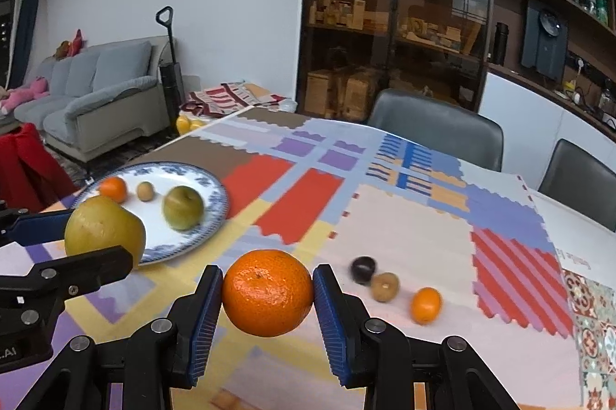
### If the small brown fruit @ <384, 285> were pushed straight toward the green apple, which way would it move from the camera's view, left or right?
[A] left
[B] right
A

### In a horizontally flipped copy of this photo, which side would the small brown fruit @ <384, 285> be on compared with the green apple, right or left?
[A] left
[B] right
A

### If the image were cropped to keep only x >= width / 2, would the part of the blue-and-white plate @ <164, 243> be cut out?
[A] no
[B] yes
B

